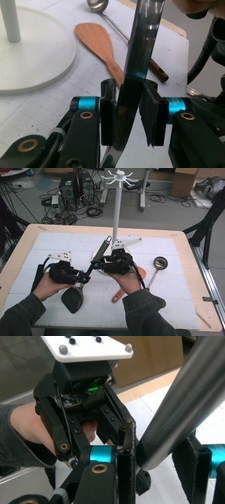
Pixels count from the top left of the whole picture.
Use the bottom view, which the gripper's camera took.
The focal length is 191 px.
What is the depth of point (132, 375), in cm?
190.1
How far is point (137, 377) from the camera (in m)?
1.927
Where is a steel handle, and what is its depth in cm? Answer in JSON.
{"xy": [194, 400], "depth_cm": 6.4}
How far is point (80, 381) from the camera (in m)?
0.159
